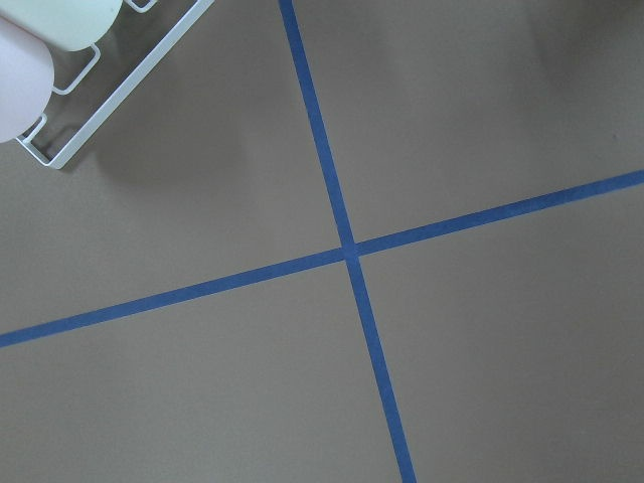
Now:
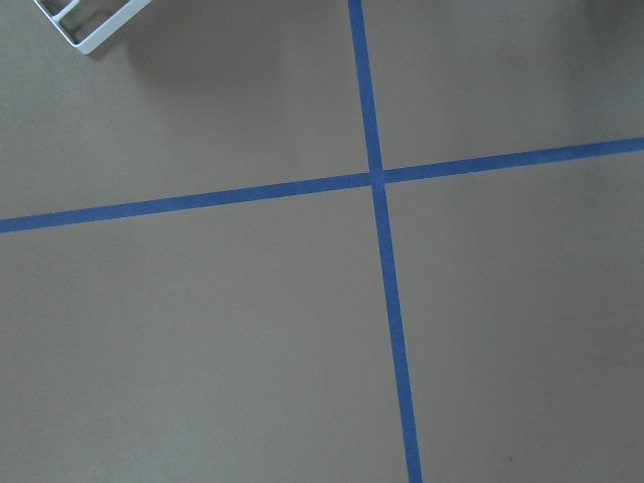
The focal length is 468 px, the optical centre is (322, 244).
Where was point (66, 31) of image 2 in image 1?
[38, 150]
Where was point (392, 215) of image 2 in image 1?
[370, 287]
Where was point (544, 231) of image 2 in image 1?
[527, 285]
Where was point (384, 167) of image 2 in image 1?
[356, 240]
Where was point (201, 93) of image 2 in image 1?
[170, 191]
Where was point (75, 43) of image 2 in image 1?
[48, 160]
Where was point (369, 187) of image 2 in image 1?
[343, 262]
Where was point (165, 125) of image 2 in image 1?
[139, 226]
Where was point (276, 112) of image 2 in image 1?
[243, 200]
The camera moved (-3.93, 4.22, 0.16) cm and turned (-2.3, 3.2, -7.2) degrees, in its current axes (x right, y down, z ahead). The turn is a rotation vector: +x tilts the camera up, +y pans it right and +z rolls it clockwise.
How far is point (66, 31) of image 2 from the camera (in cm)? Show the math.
Same point in image 1: (38, 150)
Lens distortion: small
Without the rotation = (38, 150) rotated by (2.3, -3.2, 7.2) degrees = (14, 88)
Parallax in y = 88 - 31 = 57 px
Pixels from centre = 88 - 244 = -156 px
Depth = (focal length * move down - pixels from centre * move ahead) / parallax = (468 * 4.22 - (-156) * 0.16) / 57 = (1974.96 - (-24.96)) / 57 = 1999.92 / 57 = 35.1 cm
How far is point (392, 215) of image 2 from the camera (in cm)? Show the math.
Same point in image 1: (370, 287)
Lens distortion: small
Without the rotation = (370, 287) rotated by (2.3, -3.2, 7.2) degrees = (339, 272)
Parallax in y = 272 - 215 = 57 px
Pixels from centre = 272 - 244 = 28 px
Depth = (focal length * move down - pixels from centre * move ahead) / parallax = (468 * 4.22 - 28 * 0.16) / 57 = (1974.96 - 4.48) / 57 = 1970.48 / 57 = 34.6 cm
